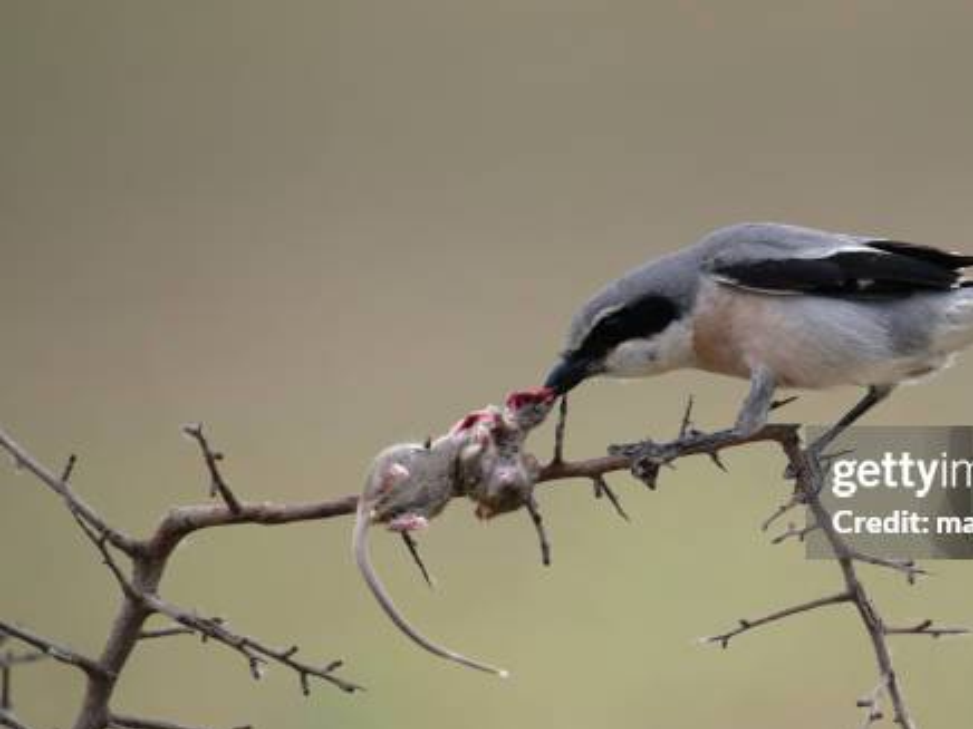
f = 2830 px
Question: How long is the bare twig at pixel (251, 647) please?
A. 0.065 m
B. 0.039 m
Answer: A.

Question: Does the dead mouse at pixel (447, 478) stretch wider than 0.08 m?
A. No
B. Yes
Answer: A.

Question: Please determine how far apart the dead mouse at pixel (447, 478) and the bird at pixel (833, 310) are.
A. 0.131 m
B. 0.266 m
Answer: B.

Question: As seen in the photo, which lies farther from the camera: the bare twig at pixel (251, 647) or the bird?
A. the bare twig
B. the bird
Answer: B.

